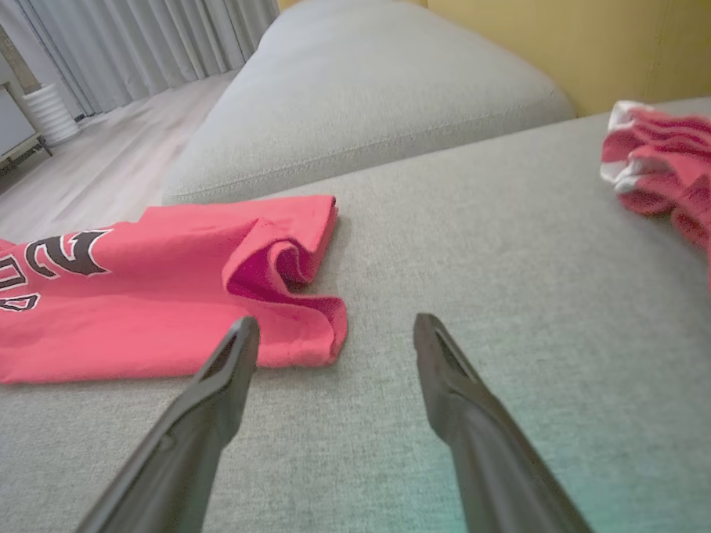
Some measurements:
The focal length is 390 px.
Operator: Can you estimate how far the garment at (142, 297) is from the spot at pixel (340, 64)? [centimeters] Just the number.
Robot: 57.2
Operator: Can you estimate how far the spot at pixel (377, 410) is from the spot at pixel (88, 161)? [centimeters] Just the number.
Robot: 254.1
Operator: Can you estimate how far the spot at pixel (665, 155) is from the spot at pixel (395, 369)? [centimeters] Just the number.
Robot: 13.8
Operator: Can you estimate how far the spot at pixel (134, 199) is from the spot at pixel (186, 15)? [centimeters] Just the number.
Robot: 226.7
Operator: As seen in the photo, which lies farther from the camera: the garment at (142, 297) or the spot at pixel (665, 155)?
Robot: garment at (142, 297)
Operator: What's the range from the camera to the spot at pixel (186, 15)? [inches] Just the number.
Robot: 117.1
